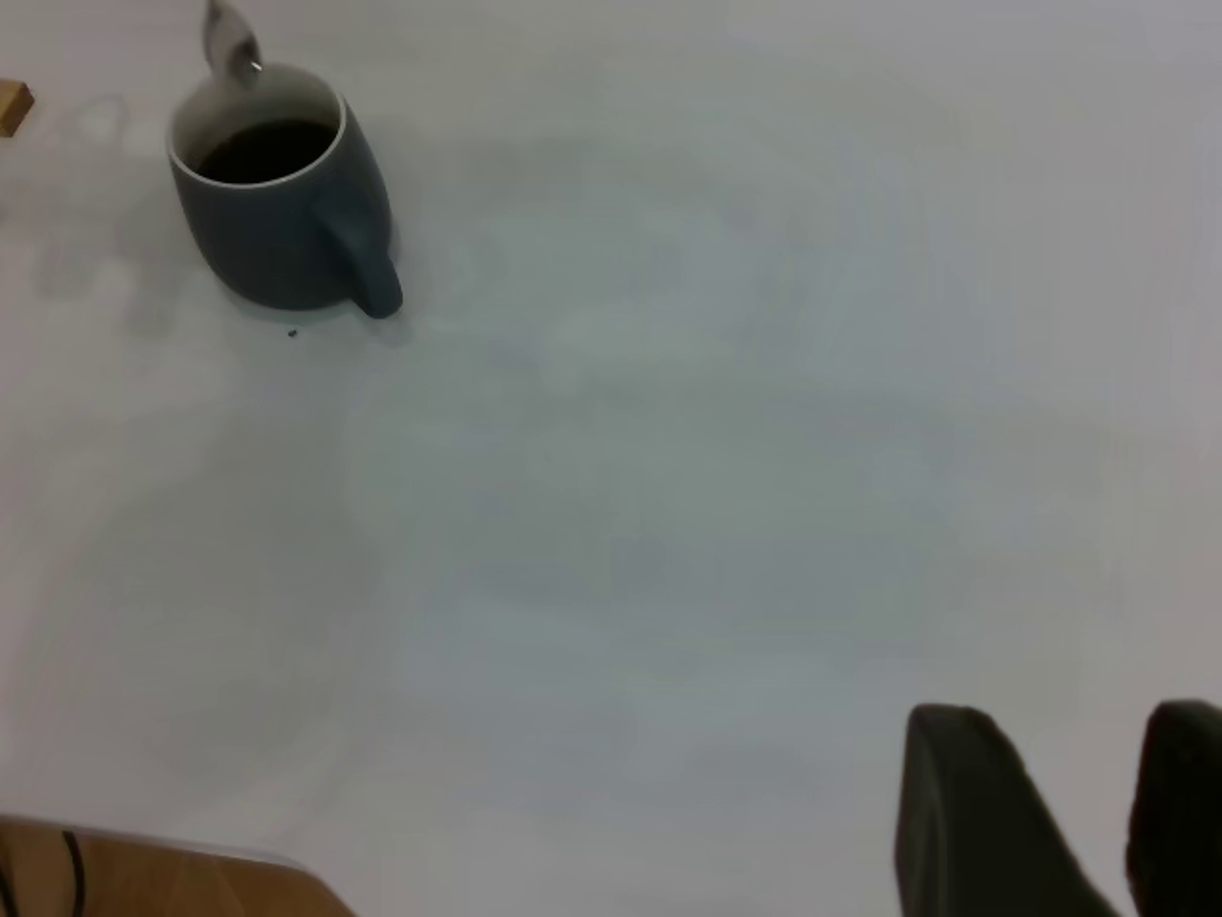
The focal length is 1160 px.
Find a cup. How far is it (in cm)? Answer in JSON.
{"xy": [294, 239], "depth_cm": 54.6}
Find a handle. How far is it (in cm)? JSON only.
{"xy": [379, 295], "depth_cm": 56.8}
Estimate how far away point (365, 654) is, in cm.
49.4
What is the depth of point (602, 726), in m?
0.481
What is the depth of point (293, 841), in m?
0.456
